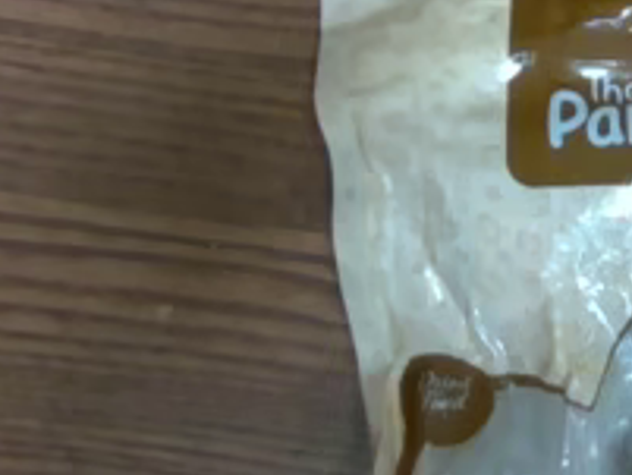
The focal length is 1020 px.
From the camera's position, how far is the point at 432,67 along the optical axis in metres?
0.22

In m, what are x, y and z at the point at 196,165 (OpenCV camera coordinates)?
(-0.026, -0.017, 0.253)

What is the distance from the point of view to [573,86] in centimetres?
21.3

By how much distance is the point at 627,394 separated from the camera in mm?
217

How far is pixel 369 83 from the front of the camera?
0.23 meters

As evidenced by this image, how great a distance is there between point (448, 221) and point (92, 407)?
0.10 m

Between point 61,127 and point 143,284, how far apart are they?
0.134ft

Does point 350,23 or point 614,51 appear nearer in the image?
point 614,51

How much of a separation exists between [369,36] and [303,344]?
0.247ft

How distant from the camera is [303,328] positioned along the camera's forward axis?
0.25 meters

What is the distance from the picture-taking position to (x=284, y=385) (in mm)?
258

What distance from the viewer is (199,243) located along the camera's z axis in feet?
0.84

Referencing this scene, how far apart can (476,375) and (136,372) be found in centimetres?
8.5

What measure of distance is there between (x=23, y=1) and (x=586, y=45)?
129mm

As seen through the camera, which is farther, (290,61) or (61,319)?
(61,319)

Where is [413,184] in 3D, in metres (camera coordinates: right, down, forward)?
(0.022, -0.012, 0.225)

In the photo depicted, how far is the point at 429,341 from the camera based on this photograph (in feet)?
0.76

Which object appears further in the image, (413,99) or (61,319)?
(61,319)

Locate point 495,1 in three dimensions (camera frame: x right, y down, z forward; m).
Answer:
(0.039, -0.052, 0.223)

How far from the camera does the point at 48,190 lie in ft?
0.86

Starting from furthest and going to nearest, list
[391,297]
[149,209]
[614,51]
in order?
[149,209]
[391,297]
[614,51]

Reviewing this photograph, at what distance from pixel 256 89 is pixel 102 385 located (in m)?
0.08

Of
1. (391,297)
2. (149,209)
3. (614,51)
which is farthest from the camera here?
(149,209)
